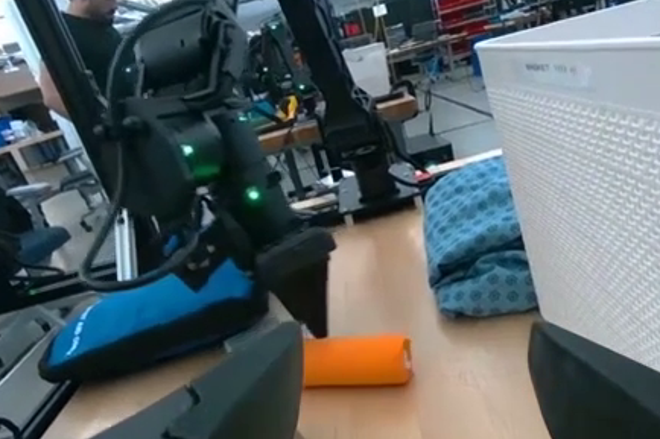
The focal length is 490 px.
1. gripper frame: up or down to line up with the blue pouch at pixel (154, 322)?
down
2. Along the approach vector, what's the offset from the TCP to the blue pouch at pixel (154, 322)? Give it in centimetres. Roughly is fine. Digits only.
32
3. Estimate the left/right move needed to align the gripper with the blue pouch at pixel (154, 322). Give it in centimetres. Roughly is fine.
22 to the left
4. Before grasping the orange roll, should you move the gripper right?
no
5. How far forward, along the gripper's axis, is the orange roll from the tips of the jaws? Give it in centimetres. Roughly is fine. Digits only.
23
